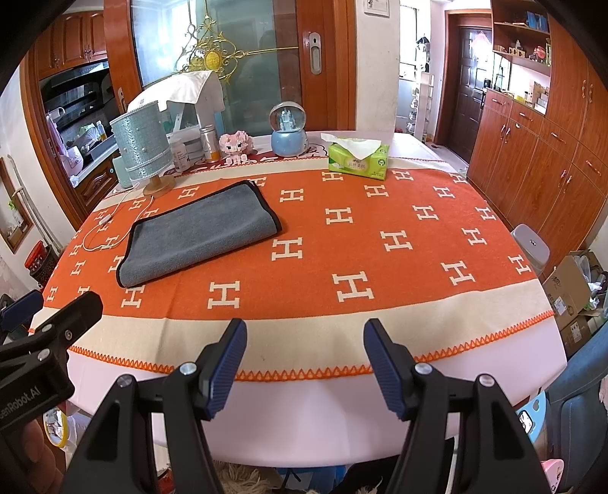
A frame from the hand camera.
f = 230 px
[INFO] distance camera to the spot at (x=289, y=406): 20.8 cm
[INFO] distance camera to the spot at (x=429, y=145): 259.5 cm
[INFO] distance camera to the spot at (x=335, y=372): 22.9 cm
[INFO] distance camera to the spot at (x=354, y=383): 22.0 cm
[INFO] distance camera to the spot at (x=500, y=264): 30.6 cm
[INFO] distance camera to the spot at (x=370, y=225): 38.2 cm
